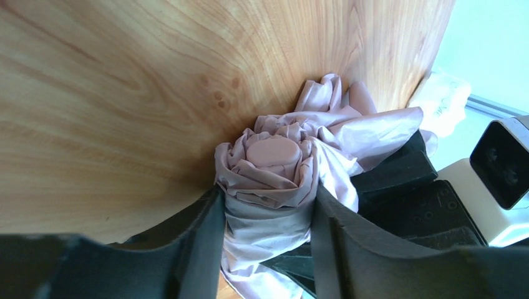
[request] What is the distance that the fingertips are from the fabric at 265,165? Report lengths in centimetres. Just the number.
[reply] 2.7
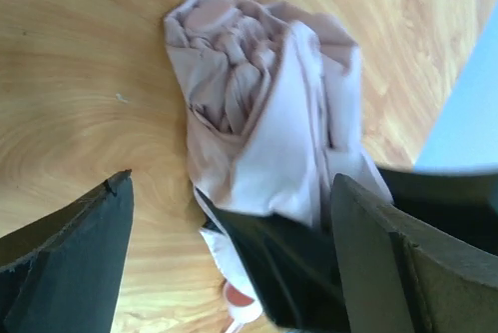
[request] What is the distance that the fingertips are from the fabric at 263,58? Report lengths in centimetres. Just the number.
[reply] 4.4
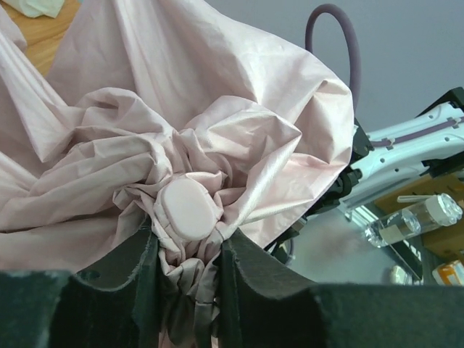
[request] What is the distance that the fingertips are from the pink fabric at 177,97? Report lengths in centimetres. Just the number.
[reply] 6.0
